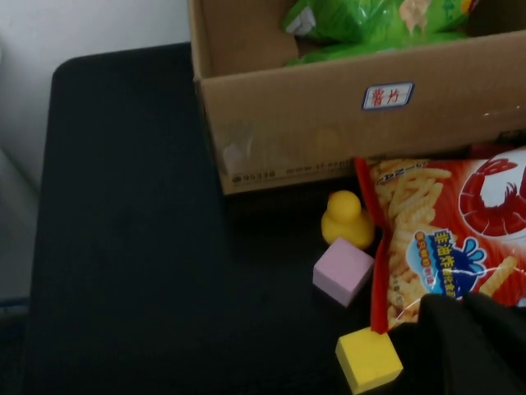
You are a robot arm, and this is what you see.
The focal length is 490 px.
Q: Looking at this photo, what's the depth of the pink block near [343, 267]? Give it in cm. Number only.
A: 40.9
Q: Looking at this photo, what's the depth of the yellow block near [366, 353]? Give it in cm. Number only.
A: 36.9
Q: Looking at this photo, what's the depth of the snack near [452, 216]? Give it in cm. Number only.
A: 37.6
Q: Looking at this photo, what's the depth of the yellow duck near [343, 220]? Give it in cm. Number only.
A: 43.7
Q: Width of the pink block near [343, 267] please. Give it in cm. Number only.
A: 4.0
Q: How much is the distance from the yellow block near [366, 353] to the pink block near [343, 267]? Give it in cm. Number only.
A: 7.1
